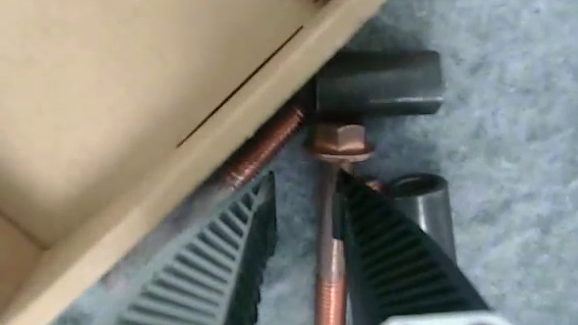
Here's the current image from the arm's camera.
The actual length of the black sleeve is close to 36 mm.
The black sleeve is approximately 18 mm in width.
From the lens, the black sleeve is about 123 mm away.
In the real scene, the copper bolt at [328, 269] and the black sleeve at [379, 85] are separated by 58 mm, point to point.
